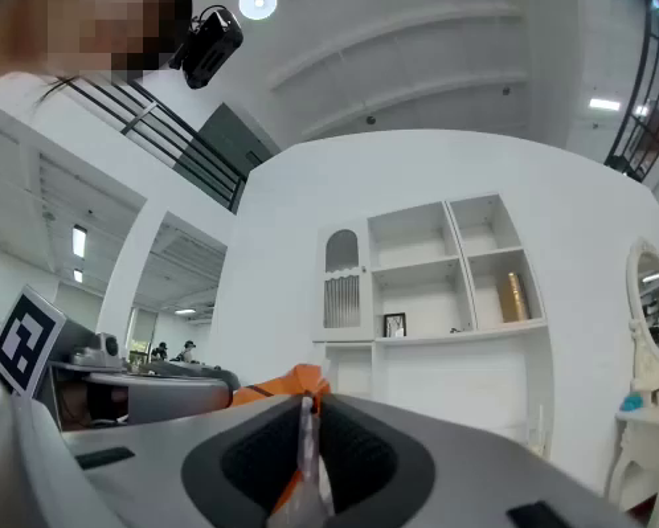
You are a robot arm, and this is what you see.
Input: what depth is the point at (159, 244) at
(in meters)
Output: 2.127
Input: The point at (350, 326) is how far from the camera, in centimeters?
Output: 82.2
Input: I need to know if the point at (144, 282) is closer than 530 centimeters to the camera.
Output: Yes
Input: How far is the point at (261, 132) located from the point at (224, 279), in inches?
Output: 101.9
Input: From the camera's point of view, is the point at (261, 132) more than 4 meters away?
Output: No
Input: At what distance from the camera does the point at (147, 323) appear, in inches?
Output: 183.6
